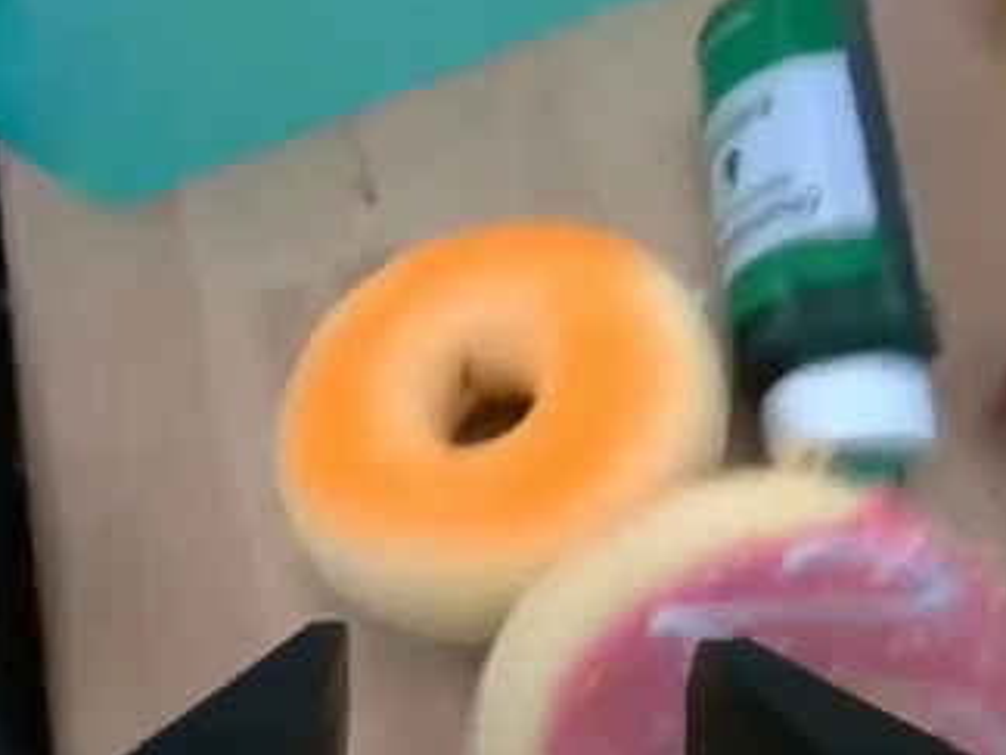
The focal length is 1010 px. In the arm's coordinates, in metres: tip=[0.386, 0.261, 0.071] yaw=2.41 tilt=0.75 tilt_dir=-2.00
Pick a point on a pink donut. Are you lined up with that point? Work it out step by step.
Pink donut: at (610, 719)
Going straight down, the gripper lands at: (560, 699)
Gap right in the image ≈ 0.007 m
Gap up in the image ≈ -0.003 m
Image right, in the arm's axes = (cos(yaw), sin(yaw)) = (cos(2.41), sin(2.41)) = (-0.744, 0.668)
Image up, in the arm's axes = (-sin(yaw), cos(yaw)) = (-0.668, -0.744)
Move = gap right × image right + gap up × image up = 0.007 × (-0.744, 0.668) + (-0.003) × (-0.668, -0.744) = (-0.003, 0.007) m
Goal = tip + move = (0.386, 0.261) + (-0.003, 0.007) = (0.383, 0.268) m
Length of the move = √((-0.003)² + 0.007²) = 0.008 m
Lined up (within 0.02 m)? 0.008 < 0.02, so yes
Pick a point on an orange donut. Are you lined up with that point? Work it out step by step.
Orange donut: at (498, 424)
Going straight down, the gripper lands at: (560, 699)
Gap right in the image ≈ -0.015 m
Gap up in the image ≈ 0.058 m
Image right, in the arm's axes = (cos(yaw), sin(yaw)) = (cos(2.41), sin(2.41)) = (-0.744, 0.668)
Image up, in the arm's axes = (-sin(yaw), cos(yaw)) = (-0.668, -0.744)
Move = gap right × image right + gap up × image up = -0.015 × (-0.744, 0.668) + 0.058 × (-0.668, -0.744) = (-0.028, -0.053) m
Goal = tip + move = (0.386, 0.261) + (-0.028, -0.053) = (0.358, 0.208) m
Length of the move = √((-0.028)² + (-0.053)²) = 0.060 m
Lined up (within 0.02 m)? 0.060 ≥ 0.02, so no
